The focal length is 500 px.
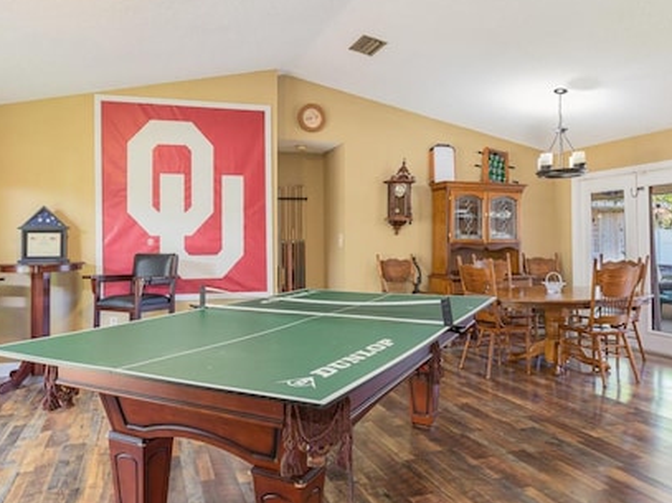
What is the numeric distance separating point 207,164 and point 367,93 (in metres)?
1.96

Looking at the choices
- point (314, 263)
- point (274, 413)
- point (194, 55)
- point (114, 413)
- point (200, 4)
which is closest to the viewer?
point (274, 413)

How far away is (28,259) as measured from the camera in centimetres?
387

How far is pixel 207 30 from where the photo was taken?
3550 millimetres

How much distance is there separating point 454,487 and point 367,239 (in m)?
3.42

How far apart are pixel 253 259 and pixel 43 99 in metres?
2.31

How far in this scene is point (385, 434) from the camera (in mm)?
2974

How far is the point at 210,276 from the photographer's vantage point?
4.63m

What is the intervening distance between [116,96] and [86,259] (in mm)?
1491

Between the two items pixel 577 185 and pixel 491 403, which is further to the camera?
pixel 577 185

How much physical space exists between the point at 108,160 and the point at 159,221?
0.70 m

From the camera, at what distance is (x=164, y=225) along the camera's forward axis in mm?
4488

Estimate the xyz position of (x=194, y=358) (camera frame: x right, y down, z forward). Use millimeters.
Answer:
(-478, 358, 1631)

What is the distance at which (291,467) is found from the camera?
53.7 inches

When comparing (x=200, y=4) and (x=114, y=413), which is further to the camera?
(x=200, y=4)

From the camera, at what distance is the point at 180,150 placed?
4521 mm

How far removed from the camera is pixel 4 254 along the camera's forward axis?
4081 millimetres

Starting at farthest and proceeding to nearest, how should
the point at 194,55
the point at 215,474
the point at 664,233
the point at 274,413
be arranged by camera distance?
the point at 664,233 > the point at 194,55 > the point at 215,474 > the point at 274,413

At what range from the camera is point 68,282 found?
4237mm

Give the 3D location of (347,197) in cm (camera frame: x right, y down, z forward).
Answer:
(11, -60, 545)

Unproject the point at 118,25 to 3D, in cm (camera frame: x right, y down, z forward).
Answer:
(-145, -150, 319)

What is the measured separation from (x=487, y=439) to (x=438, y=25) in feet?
9.65

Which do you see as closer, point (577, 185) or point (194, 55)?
point (194, 55)
